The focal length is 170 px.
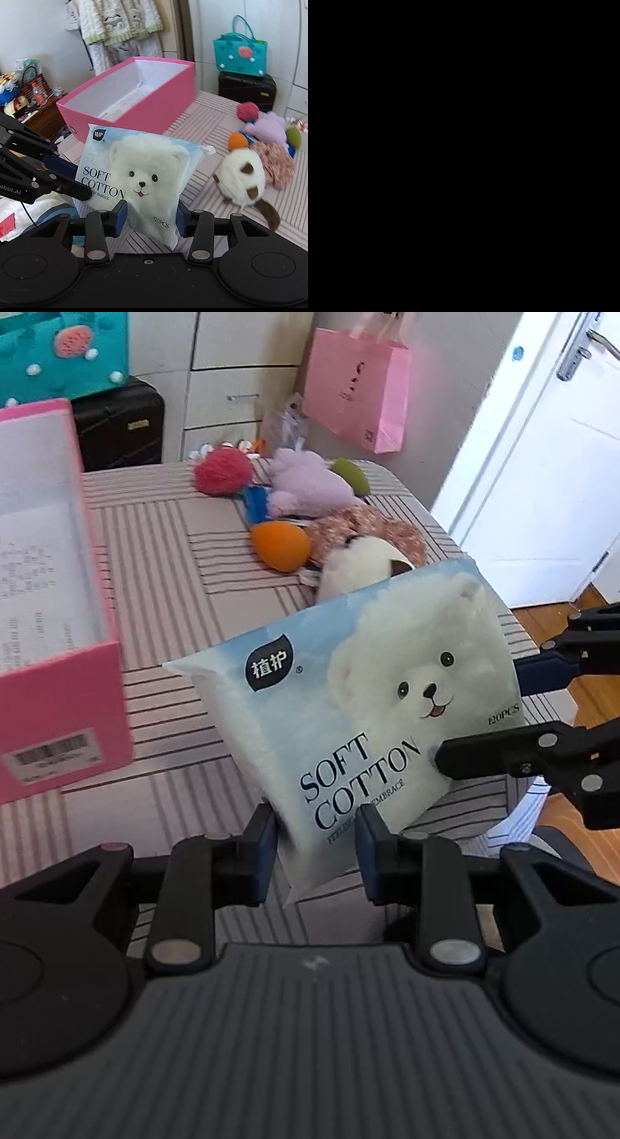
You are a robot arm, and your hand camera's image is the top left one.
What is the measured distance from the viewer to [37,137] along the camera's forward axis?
0.596 feet

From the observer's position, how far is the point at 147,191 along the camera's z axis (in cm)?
14.4

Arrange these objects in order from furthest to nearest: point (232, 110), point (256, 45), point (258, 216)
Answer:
point (256, 45) → point (232, 110) → point (258, 216)

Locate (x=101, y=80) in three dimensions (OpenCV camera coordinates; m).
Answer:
(-0.137, -0.197, 0.429)

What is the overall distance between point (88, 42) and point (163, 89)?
2.667 feet

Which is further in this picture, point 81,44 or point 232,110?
point 81,44

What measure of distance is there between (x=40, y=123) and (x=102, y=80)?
833mm

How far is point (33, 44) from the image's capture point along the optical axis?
37.83 inches

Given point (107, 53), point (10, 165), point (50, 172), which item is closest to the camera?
point (10, 165)

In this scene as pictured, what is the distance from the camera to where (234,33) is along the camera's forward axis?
0.61m

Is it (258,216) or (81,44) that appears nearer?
(258,216)

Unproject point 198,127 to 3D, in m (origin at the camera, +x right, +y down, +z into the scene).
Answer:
(0.099, -0.059, 0.388)

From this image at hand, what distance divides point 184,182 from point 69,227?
0.282 ft

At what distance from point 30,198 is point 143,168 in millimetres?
100

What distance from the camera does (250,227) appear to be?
0.241 feet

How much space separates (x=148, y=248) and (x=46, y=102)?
1.17 meters

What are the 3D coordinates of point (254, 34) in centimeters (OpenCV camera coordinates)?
(60.2, -72.5, 75.4)

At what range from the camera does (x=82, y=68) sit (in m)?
1.43

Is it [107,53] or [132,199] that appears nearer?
[132,199]

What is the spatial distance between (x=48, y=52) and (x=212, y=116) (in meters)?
1.45

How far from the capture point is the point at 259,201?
9.37 inches

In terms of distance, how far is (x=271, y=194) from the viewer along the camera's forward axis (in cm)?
25.1

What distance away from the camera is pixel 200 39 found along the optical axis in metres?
0.96
